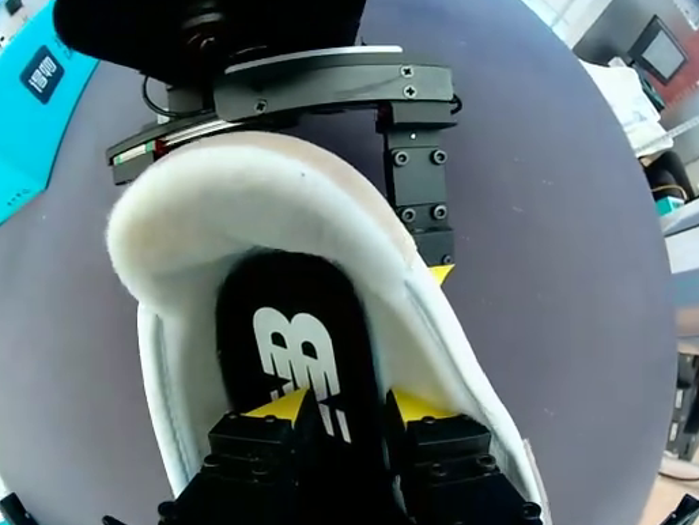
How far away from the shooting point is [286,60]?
7.0 centimetres

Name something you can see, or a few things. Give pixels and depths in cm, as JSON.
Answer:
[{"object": "insole", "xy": [293, 342], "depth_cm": 10.0}]

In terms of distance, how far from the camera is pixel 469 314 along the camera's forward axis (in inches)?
5.81

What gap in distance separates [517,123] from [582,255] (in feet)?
0.38

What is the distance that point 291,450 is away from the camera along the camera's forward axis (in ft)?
0.24

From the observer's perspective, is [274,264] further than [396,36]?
No

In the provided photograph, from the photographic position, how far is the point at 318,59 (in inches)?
2.80

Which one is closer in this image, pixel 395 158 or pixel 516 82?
pixel 395 158

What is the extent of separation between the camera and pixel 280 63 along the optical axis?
71 mm

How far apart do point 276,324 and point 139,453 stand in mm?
146

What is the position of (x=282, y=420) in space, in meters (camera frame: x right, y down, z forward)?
(-0.021, 0.049, 0.078)

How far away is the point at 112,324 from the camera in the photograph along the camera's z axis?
0.13 meters

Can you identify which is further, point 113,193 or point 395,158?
point 113,193

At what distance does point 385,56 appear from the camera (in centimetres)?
7.2

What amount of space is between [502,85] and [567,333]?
0.21 metres

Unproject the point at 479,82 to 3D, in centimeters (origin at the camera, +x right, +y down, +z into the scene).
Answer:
(10.7, -15.3, 18.9)

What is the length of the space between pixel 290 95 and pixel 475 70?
8.27 inches

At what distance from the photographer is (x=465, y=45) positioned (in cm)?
20.1
